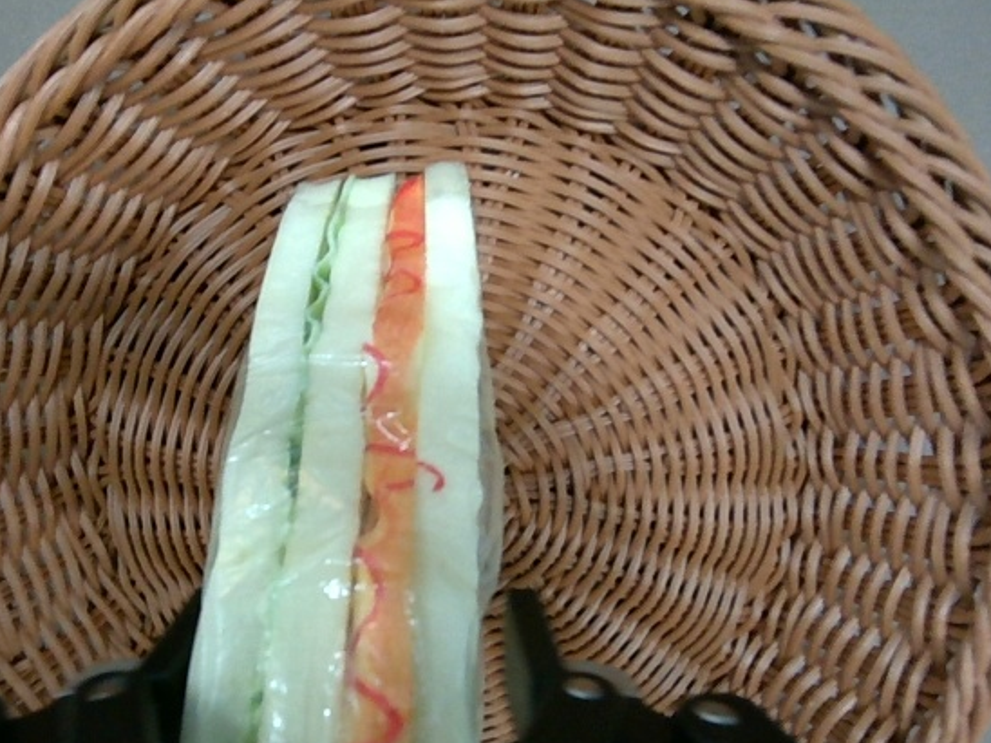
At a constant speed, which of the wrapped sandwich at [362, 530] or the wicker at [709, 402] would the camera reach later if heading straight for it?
the wicker
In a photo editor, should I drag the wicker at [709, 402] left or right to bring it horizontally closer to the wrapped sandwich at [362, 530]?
left
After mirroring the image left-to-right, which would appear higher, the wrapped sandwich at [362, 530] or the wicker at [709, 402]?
the wicker
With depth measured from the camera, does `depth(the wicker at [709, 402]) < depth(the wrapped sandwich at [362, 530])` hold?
no
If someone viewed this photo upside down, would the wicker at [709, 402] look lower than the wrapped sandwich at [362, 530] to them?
yes
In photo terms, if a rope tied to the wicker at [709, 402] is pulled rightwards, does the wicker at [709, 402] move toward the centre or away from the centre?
away from the centre
